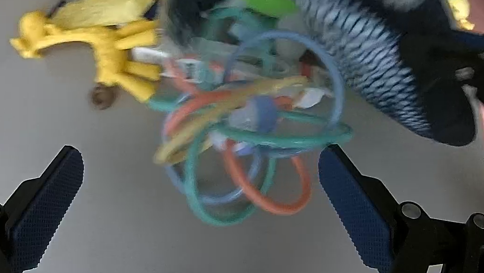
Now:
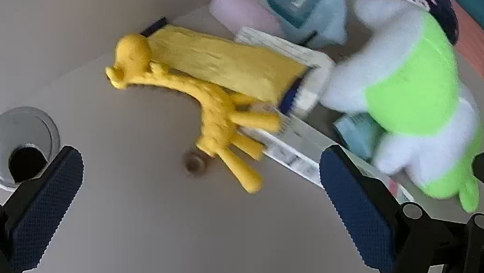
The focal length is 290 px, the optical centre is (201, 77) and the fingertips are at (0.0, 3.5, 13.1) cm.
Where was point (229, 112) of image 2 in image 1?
[113, 41]
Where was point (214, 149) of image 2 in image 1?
[110, 76]
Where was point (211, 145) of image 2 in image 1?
[106, 73]
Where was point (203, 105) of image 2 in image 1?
[92, 44]
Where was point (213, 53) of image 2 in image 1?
[95, 4]
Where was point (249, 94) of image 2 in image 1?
[125, 20]
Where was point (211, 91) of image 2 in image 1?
[96, 30]
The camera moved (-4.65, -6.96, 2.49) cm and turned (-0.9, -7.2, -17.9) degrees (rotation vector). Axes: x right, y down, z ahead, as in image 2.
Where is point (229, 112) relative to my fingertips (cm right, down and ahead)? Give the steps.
Match in image 1: (113, 41)
Lens distortion: small
Without the rotation = (113, 41) rotated by (0.9, 7.2, 17.9) degrees = (166, 18)
Shift in y = 18 - 112 = -94 px
Pixels from centre = 18 - 77 = -59 px
Depth = (focal length * move down - pixels from centre * move ahead) / shift = (290 * (-6.96) - (-59) * 2.49) / (-94) = (-2018.4 - (-146.91)) / (-94) = -1871.49 / (-94) = 19.9 cm
Right of the camera = (x - centre x) * depth / focal length = (229 - 201) * 19.9 / 290 = 1.9 cm
Down from the camera = (y - centre y) * depth / focal length = (112 - 77) * 19.9 / 290 = 2.4 cm
From the fingertips = (right, down, depth) - fingertips = (1.9, 2.4, 19.9) - (0.0, 3.5, 13.1) = (1.9, -1.1, 6.8) cm
Would closing now pinch that exact spot? no
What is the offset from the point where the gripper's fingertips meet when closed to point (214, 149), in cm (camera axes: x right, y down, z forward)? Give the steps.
Match in image 1: (110, 76)
Lens distortion: small
Without the rotation = (110, 76) rotated by (0.9, 7.2, 17.9) degrees = (153, 50)
Shift in y = 50 - 149 = -99 px
Pixels from centre = 50 - 77 = -27 px
Depth = (focal length * move down - pixels from centre * move ahead) / shift = (290 * (-6.96) - (-27) * 2.49) / (-99) = (-2018.4 - (-67.23)) / (-99) = -1951.17 / (-99) = 19.7 cm
Right of the camera = (x - centre x) * depth / focal length = (214 - 201) * 19.7 / 290 = 0.9 cm
Down from the camera = (y - centre y) * depth / focal length = (149 - 77) * 19.7 / 290 = 4.9 cm
From the fingertips = (right, down, depth) - fingertips = (0.9, 4.9, 19.7) - (0.0, 3.5, 13.1) = (0.9, 1.4, 6.6) cm
Would closing now pinch that exact spot? no
